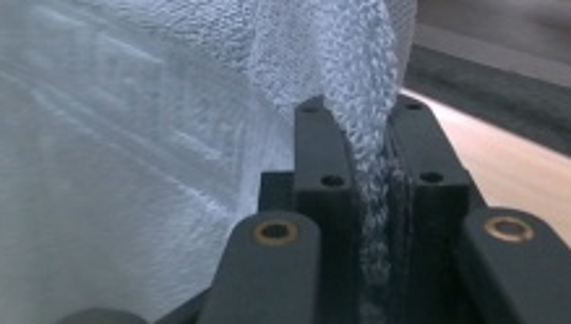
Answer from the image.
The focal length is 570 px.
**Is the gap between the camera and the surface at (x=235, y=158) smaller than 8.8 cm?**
No

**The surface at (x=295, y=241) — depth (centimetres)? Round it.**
7 cm

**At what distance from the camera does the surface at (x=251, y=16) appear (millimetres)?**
157 mm

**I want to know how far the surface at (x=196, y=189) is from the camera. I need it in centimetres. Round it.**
19 cm

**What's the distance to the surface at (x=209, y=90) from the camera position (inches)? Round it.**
7 in

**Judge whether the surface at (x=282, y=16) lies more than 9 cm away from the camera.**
Yes

